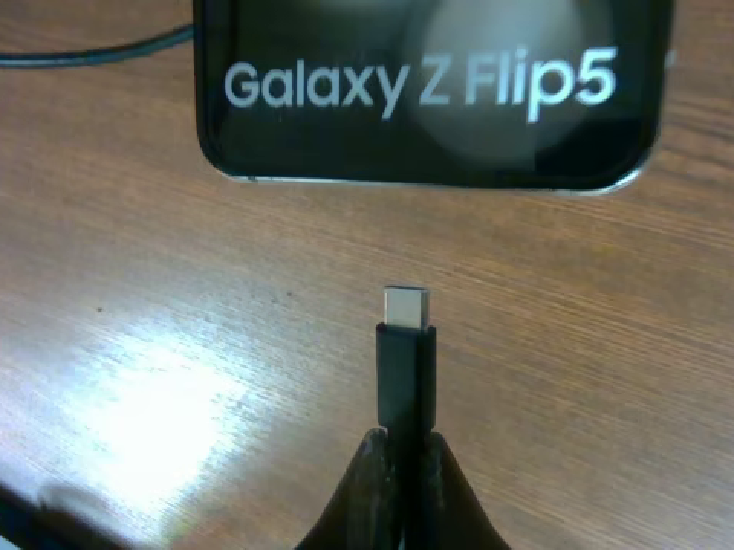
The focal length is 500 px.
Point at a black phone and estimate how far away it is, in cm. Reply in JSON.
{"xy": [480, 93], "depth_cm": 6.6}
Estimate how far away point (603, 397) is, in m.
0.232
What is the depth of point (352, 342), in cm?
27.7
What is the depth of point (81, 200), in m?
0.351
